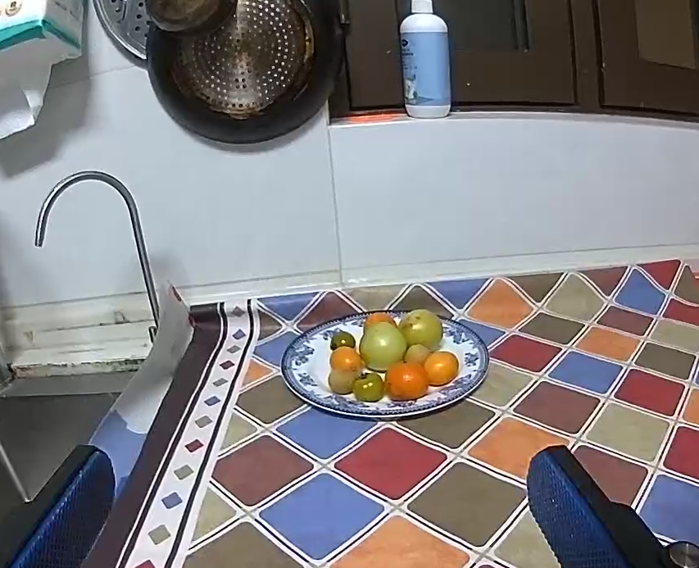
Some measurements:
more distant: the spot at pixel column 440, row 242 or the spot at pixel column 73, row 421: The spot at pixel column 440, row 242.
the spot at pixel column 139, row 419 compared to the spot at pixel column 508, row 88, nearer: The spot at pixel column 139, row 419.
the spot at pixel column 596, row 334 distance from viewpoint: 21.9in.
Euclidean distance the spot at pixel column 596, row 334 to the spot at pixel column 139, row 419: 20.7in.
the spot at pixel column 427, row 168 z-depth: 24.0in.
